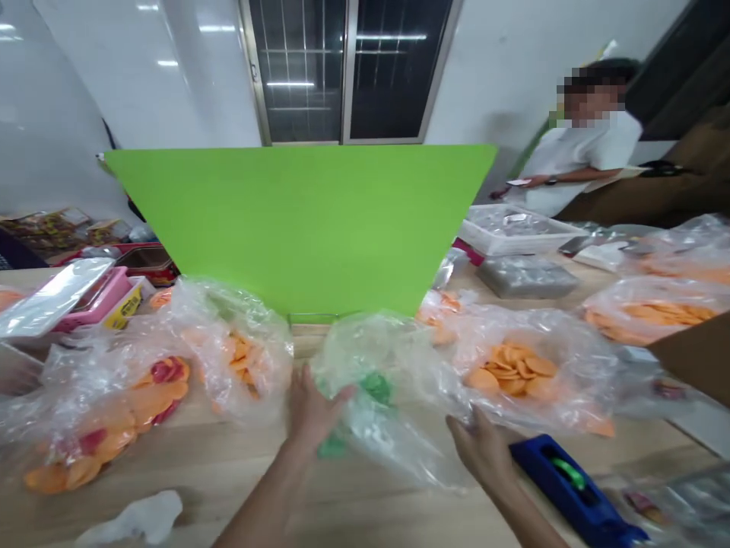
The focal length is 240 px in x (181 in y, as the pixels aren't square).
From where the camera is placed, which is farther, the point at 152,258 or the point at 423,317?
the point at 152,258

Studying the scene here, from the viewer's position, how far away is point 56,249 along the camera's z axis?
5.322ft

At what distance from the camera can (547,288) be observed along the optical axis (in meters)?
0.933

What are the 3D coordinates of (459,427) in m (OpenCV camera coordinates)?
(0.127, 0.283, 0.364)

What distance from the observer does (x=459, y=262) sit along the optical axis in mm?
995

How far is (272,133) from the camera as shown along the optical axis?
1503 millimetres

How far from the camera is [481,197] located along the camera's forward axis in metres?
1.994

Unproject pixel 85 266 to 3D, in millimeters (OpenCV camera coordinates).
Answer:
(-945, -35, 655)

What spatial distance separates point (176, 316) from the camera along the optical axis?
436mm

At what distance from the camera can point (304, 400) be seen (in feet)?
1.170

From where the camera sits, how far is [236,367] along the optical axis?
0.544 m

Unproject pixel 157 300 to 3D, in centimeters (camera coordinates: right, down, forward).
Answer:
(-63.7, 10.9, 63.6)

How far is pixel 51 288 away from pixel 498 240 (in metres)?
1.495

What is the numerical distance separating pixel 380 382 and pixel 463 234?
35.01 inches

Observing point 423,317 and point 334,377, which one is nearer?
point 334,377

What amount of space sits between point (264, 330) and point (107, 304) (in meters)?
0.551

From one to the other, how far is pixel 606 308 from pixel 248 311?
1.064 meters

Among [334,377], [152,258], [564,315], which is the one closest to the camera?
[334,377]

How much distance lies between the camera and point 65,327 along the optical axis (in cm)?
53.6

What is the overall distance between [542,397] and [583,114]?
5.284 feet

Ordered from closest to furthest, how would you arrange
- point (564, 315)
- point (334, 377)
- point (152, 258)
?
point (334, 377) → point (564, 315) → point (152, 258)

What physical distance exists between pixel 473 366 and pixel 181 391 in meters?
0.663
